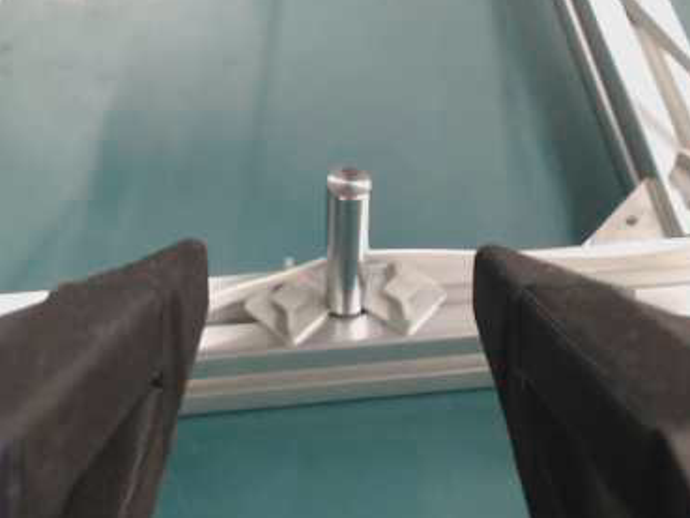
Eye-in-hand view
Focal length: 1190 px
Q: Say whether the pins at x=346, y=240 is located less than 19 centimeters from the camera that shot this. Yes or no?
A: no
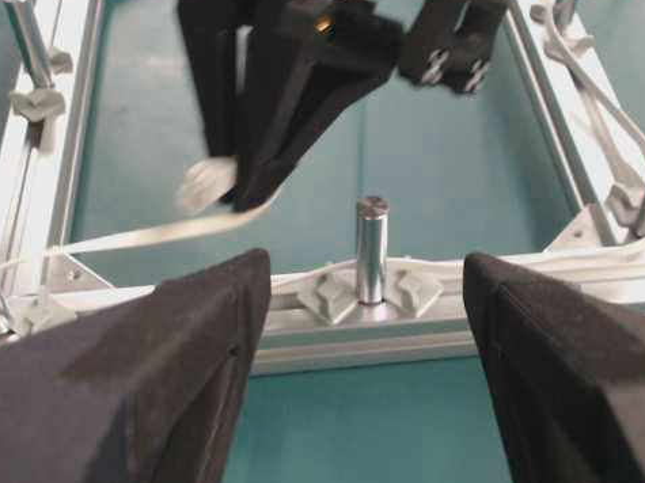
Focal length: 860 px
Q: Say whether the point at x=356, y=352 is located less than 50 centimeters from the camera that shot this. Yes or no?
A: yes
